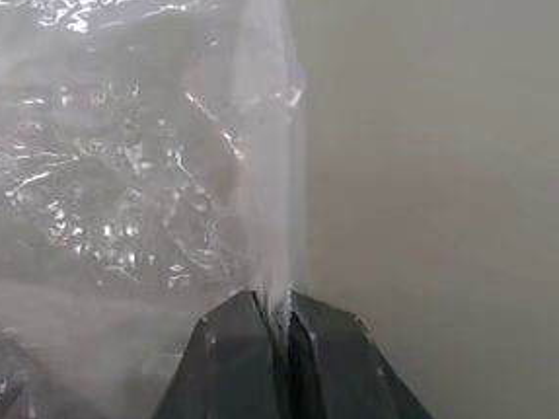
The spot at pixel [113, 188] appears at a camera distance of 110 mm.
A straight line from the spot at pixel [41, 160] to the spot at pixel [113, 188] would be 13 mm long.
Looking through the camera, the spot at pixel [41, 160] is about 114 mm away.
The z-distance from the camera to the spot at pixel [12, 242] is 108 mm.
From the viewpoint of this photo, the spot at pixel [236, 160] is 108 mm away.
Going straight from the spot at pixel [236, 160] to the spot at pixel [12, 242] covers 34 mm.
